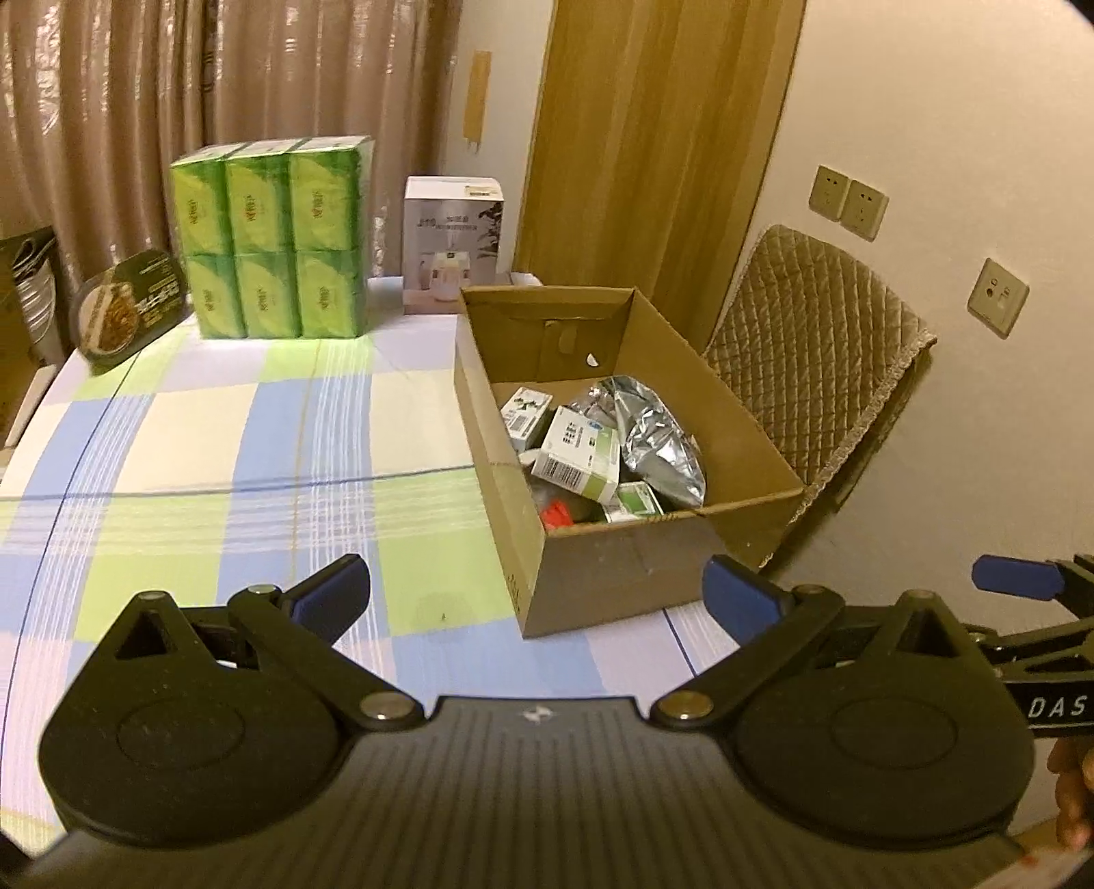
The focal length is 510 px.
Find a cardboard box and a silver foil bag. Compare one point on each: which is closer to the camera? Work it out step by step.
Cardboard box: at (582, 575), depth ≈ 32.7 cm
Silver foil bag: at (658, 452), depth ≈ 46.3 cm
Compare the depths: 32.7 < 46.3
Closer: cardboard box
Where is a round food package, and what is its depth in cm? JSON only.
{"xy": [130, 303], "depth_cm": 52.7}
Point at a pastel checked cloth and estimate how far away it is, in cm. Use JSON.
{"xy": [199, 470], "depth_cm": 43.9}
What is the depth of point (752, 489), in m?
0.412
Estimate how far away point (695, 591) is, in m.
0.400
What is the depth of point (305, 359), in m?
0.604
